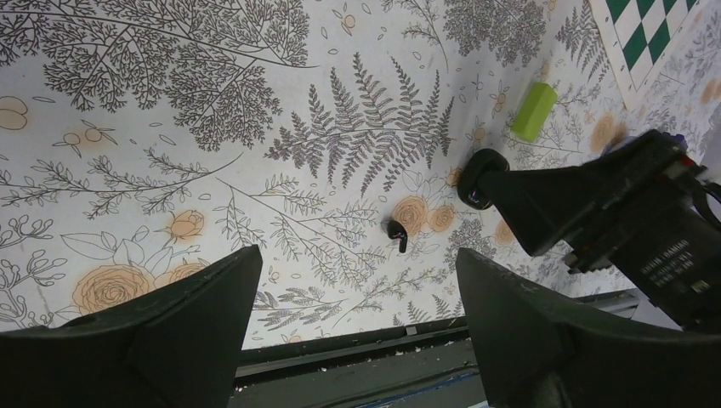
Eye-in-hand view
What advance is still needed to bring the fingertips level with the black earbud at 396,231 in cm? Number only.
9.3
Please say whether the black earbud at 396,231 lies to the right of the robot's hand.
Yes.
